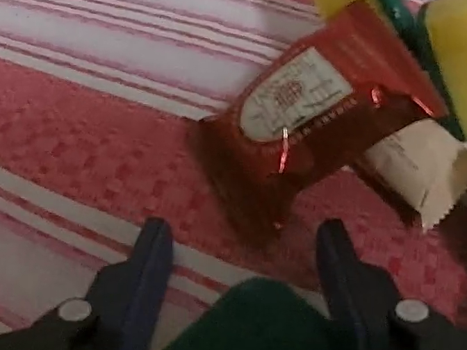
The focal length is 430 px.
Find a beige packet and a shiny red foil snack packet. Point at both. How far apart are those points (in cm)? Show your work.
Beige packet: pixel (422, 162), depth ~ 14.9 cm
Shiny red foil snack packet: pixel (240, 146), depth ~ 15.4 cm
Difference across the image ~ 6.8 cm
Depth difference = 15.4 - 14.9 = 0.5 cm
Total distance = sqrt(difference across the image**2 + depth difference**2) = sqrt(6.8**2 + 0.5**2) = 6.8 cm
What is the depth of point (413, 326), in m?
0.072
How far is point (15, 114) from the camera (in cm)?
18.1
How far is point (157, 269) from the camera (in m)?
0.105
